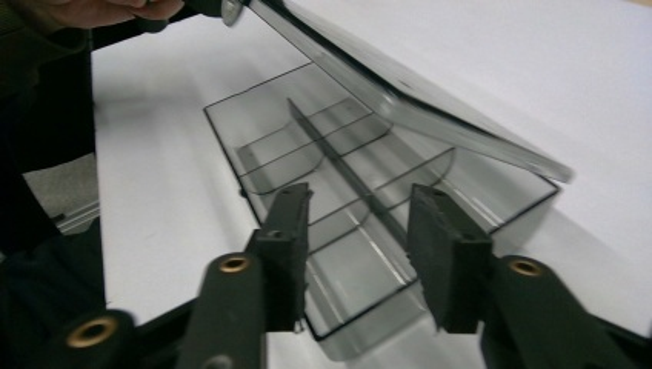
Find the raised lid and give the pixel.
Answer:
(400,85)

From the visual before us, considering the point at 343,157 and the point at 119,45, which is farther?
the point at 119,45

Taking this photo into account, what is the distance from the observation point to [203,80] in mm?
357

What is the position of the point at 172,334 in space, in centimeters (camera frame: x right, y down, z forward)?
(-2.8, 2.8, 6.1)

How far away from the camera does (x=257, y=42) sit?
1.303 feet

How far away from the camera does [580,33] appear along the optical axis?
0.984 ft

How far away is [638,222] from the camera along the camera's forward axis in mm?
175

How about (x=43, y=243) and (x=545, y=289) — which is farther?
(x=43, y=243)

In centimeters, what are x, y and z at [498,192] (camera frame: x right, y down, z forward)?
(9.8, 0.5, 18.9)

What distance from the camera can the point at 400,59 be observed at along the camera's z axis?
12.58 inches

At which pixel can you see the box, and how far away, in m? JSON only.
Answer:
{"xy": [306, 154], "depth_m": 0.227}

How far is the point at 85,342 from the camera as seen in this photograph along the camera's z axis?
0.050 metres

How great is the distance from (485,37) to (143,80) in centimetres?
37.1

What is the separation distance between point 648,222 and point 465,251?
0.577ft

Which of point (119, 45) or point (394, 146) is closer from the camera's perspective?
point (394, 146)

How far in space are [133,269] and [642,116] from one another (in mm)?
348

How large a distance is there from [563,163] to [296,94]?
0.620 ft

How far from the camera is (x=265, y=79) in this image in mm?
336

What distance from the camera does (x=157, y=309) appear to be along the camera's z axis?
18.8 cm
